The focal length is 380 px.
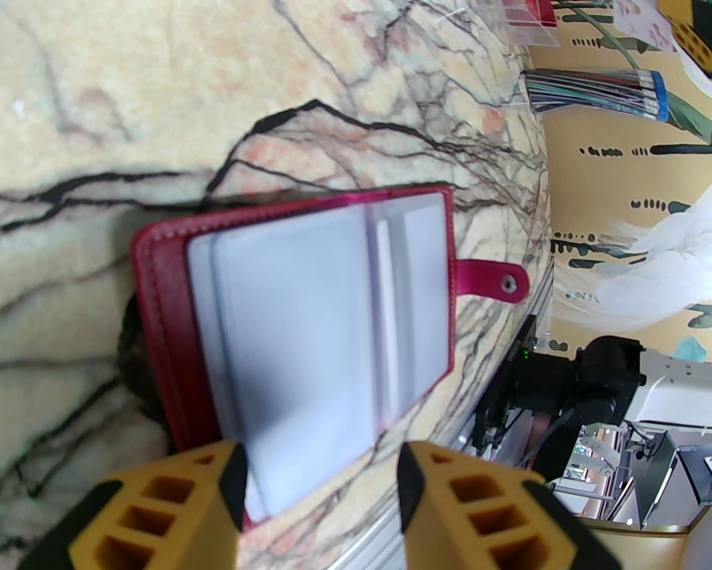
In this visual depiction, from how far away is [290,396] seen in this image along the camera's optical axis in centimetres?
10.4

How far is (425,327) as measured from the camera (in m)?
0.162

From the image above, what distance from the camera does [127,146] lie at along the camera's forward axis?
0.072 m

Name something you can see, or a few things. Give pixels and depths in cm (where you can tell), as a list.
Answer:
- card holder (164, 311): 7.5 cm
- blue cap (661, 97)

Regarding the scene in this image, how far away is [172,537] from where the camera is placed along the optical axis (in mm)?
47

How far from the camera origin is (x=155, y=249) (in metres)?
0.073

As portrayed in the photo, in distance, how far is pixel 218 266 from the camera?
0.272 ft

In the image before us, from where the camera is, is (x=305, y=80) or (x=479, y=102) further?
(x=479, y=102)

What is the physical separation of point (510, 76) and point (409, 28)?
0.744ft

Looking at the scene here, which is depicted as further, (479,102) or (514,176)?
(514,176)

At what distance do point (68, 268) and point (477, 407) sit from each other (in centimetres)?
30.5

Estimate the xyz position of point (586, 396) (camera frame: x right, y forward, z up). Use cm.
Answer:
(24.9, 26.5, -11.6)

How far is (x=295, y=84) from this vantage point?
0.106 meters

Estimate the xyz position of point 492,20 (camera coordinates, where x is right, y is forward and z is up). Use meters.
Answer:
(0.158, 0.252, 0.235)

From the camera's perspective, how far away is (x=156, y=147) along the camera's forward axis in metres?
0.077

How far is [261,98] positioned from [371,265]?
2.59 inches

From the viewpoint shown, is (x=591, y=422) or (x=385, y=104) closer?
(x=385, y=104)

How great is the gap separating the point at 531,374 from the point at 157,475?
35.3cm
